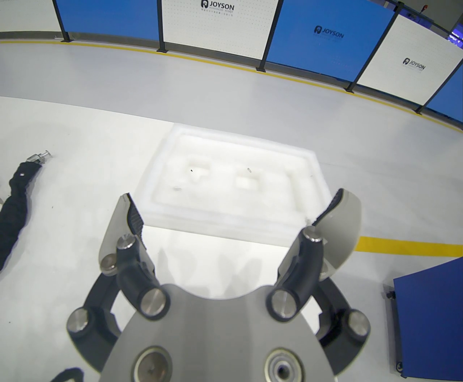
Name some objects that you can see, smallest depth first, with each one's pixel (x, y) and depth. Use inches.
white foam tray: [207, 182], 11.0 in
blue partition panel: [334, 38], 83.5 in
white partition panel: [242, 28], 84.0 in
blue partition panel: [137, 18], 86.7 in

